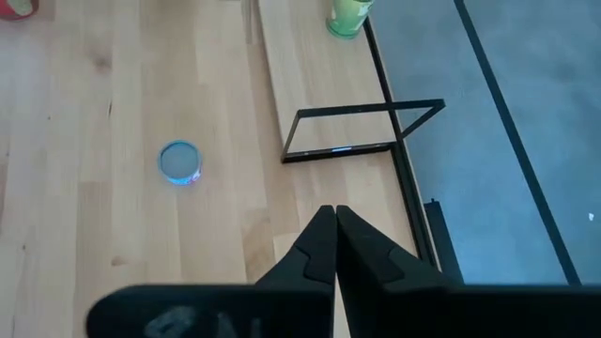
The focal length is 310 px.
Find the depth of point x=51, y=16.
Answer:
It's roughly 537 millimeters from the lens.
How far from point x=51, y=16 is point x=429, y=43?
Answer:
Around 1840 millimeters.
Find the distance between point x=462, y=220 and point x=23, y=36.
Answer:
Just about 1678 millimeters.
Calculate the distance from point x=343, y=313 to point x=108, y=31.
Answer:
About 637 millimeters.
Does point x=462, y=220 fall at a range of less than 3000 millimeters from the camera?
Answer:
Yes
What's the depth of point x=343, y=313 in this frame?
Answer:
It's about 474 millimeters away.
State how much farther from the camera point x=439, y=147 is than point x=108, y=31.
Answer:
Roughly 1045 millimeters.
